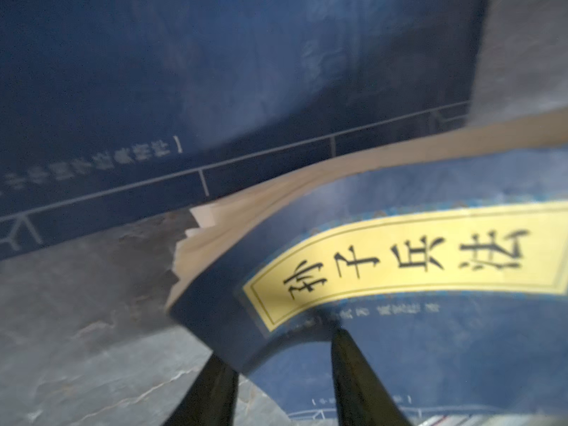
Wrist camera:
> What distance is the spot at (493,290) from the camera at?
roughly 0.063 m
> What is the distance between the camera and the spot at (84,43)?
roughly 0.060 m
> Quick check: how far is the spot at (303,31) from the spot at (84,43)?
roughly 0.061 m
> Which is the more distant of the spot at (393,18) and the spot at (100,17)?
the spot at (393,18)
